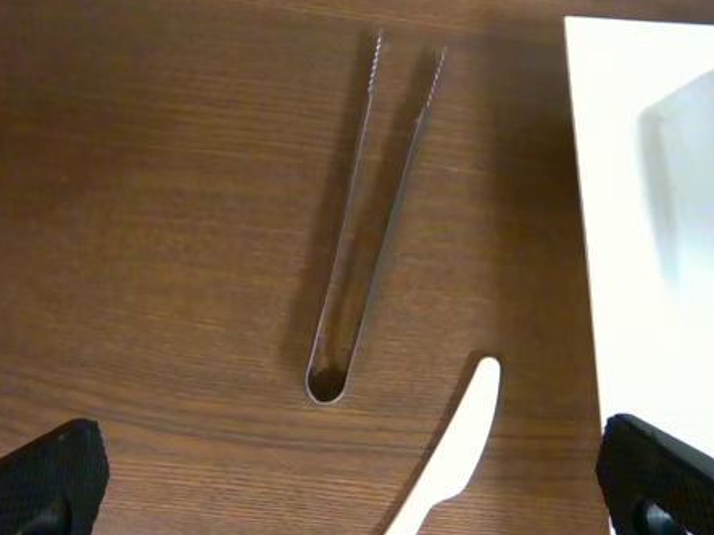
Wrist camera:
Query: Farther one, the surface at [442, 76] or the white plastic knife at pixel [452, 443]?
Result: My answer is the surface at [442, 76].
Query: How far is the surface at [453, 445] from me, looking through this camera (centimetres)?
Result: The depth is 27.8 centimetres.
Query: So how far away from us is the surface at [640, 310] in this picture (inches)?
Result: Maybe 11.7 inches.
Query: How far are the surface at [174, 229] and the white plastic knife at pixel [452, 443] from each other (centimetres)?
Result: Around 19.6 centimetres, point to point.
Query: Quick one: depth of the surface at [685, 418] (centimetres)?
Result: Somewhere near 27.9 centimetres.
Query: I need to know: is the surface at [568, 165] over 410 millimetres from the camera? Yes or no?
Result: no
